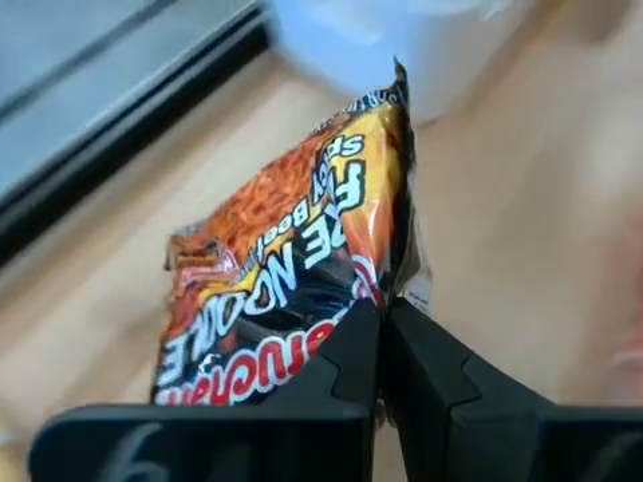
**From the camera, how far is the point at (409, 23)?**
about 7.5 inches

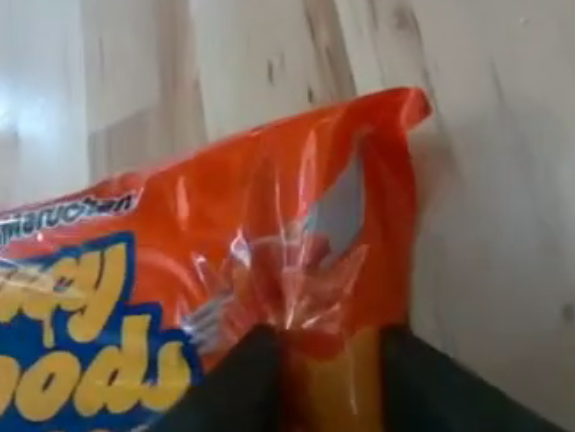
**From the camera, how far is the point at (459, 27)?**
about 5.2 inches

